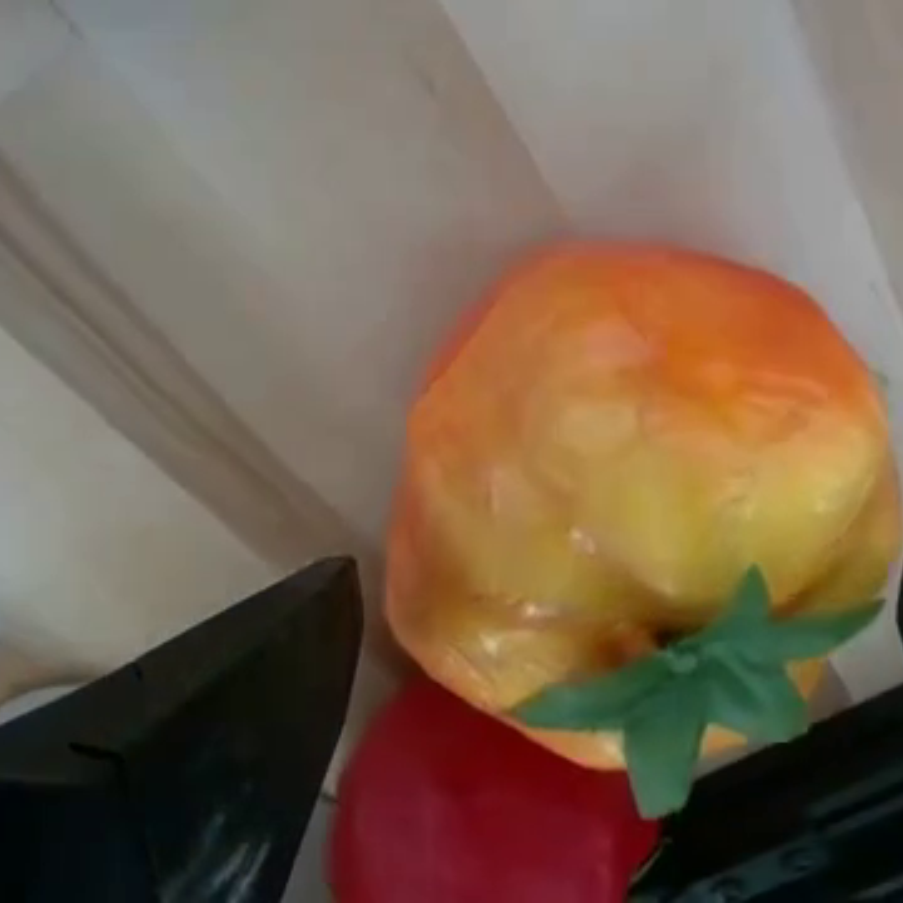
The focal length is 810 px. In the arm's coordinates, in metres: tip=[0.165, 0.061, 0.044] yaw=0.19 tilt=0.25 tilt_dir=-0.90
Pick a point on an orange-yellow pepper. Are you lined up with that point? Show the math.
Orange-yellow pepper: at (650, 512)
Spot straight below the gripper: (631, 577)
Error right in the picture ≈ 0.002 m
Error up in the picture ≈ 0.010 m
Picture right, in the arm's axes = (cos(yaw), sin(yaw)) = (cos(0.19), sin(0.19)) = (0.982, 0.189)
Picture up, in the arm's axes = (-sin(yaw), cos(yaw)) = (-0.189, 0.982)
Move = error right · picture right + error up · picture up = 0.002 · (0.982, 0.189) + 0.010 · (-0.189, 0.982) = (0.000, 0.010) m
Goal = tip + move = (0.165, 0.061) + (0.000, 0.010) = (0.165, 0.071) m
Distance to move = √(0.000² + 0.010²) = 0.010 m
Lined up (within 0.02 m)? 0.010 < 0.02, so yes
